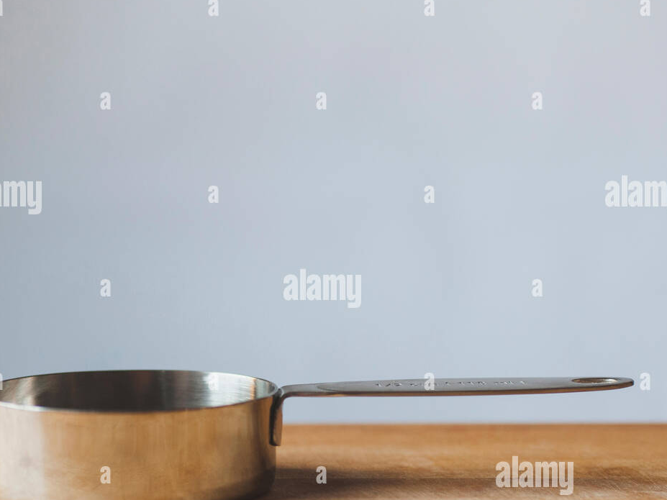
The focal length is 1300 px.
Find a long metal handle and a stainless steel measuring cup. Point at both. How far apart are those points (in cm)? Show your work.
Long metal handle: at (441, 388), depth ~ 36.3 cm
Stainless steel measuring cup: at (164, 436), depth ~ 34.5 cm
Offset across the image ~ 7.6 cm
Depth offset = 36.3 - 34.5 = 1.8 cm
Total distance = sqrt(offset across the image**2 + depth offset**2) = sqrt(7.6**2 + 1.8**2) = 7.8 cm
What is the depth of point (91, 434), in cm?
34.3
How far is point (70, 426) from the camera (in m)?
0.344
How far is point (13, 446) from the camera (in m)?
0.353
